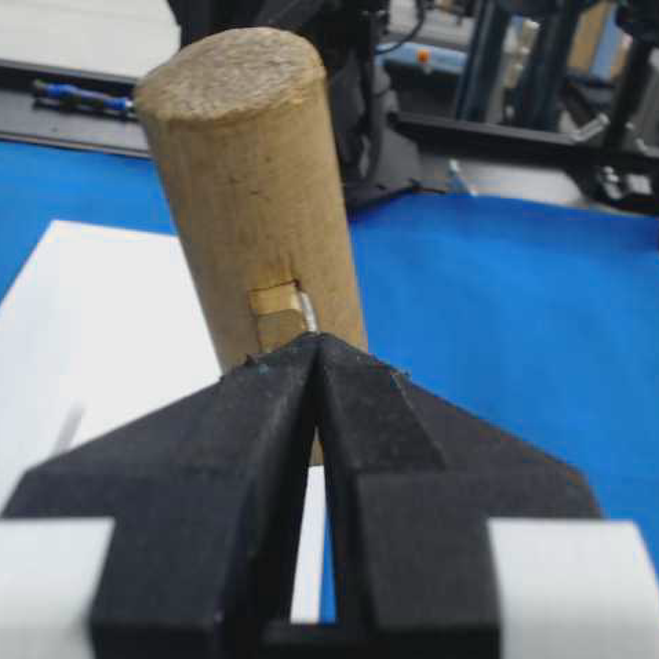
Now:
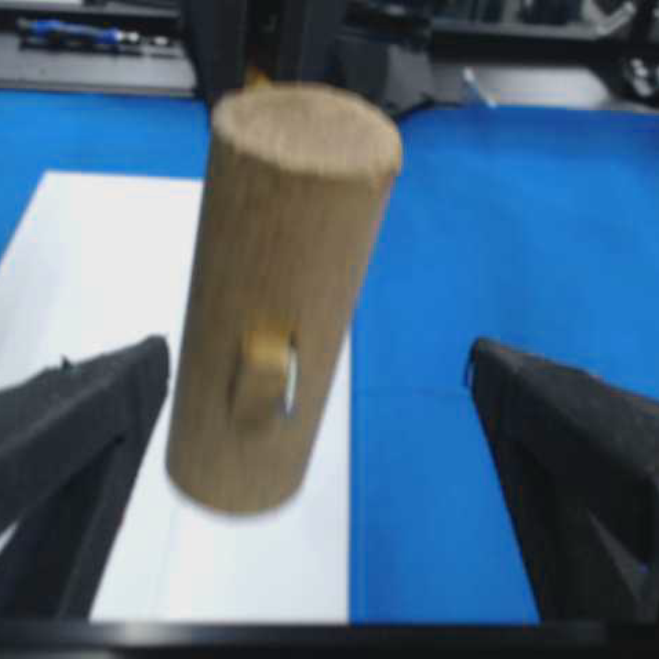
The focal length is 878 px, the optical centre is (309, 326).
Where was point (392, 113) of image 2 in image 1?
[381, 193]
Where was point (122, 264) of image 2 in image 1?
[119, 310]
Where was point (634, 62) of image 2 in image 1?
[607, 169]
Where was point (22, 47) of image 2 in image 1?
[36, 106]
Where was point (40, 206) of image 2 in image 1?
[45, 251]
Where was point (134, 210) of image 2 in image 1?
[134, 262]
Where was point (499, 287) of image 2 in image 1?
[472, 359]
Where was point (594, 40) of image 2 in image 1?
[570, 145]
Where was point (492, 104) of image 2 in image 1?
[474, 193]
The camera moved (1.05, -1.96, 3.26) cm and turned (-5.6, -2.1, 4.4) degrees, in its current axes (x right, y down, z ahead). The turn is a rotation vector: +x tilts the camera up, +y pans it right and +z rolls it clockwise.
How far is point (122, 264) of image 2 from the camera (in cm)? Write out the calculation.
Match in image 1: (119, 310)
Lens distortion: small
Without the rotation = (119, 310) rotated by (5.6, 2.1, -4.4) degrees = (147, 238)
Shift in y = 238 - 264 = -26 px
Pixels from centre = 238 - 326 = -88 px
Depth = (focal length * move down - pixels from centre * move ahead) / shift = (878 * (-1.96) - (-88) * 3.26) / (-26) = (-1720.88 - (-286.88)) / (-26) = -1434 / (-26) = 55.2 cm
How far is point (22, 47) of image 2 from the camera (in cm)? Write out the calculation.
Match in image 1: (36, 106)
Lens distortion: small
Without the rotation = (36, 106) rotated by (5.6, 2.1, -4.4) degrees = (44, 36)
Shift in x = 44 - 22 = 22 px
Pixels from centre = 44 - 309 = -265 px
Depth = (focal length * move right - pixels from centre * move ahead) / shift = (878 * 1.05 - (-265) * 3.26) / 22 = (921.9 - (-863.9)) / 22 = 1785.8 / 22 = 81.2 cm
